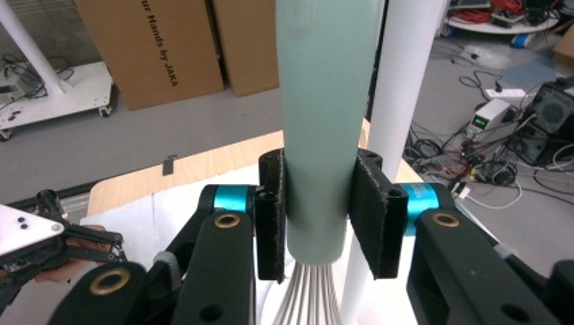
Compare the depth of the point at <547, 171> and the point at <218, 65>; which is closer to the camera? The point at <547, 171>.
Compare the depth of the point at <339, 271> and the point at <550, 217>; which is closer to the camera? The point at <339, 271>.
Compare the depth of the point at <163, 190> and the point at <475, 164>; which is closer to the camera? The point at <163, 190>.
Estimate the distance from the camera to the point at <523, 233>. Around 115.5 cm.
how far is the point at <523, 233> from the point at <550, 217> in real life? Around 16.1 cm.
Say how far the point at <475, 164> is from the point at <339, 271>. Around 124.4 cm.
